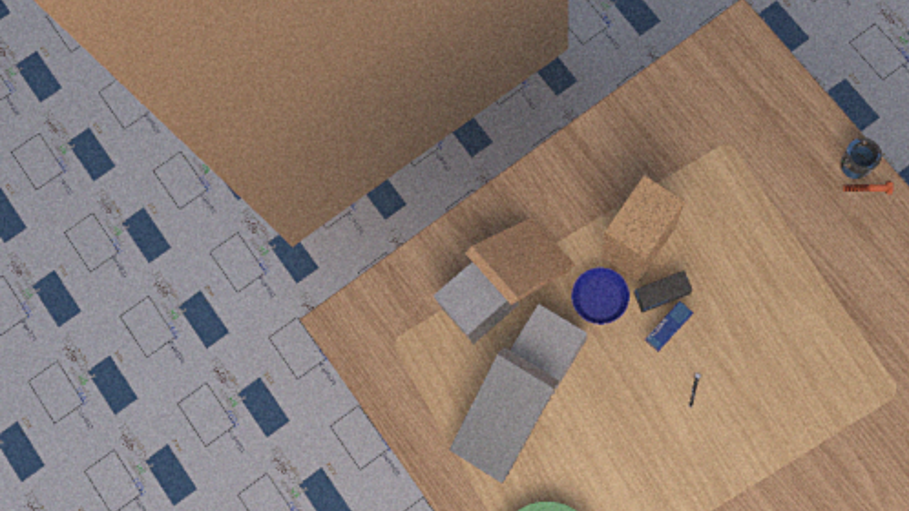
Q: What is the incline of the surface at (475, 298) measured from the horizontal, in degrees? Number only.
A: 0
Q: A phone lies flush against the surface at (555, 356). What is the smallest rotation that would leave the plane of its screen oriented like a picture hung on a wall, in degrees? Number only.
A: 89
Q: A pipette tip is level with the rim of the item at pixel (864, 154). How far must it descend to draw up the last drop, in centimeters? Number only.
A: 3.3
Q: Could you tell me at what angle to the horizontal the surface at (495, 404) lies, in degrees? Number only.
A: 38
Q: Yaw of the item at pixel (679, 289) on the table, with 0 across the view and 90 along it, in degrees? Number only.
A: 20
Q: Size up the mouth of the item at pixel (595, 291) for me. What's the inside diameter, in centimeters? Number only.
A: 5.8
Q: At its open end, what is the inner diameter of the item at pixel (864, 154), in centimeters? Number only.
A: 2.8
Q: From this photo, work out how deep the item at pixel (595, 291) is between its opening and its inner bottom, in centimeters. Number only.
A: 1.3
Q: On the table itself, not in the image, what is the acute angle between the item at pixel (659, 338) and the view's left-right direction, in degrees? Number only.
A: 46
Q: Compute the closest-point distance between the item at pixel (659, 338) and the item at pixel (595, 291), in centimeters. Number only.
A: 3.3
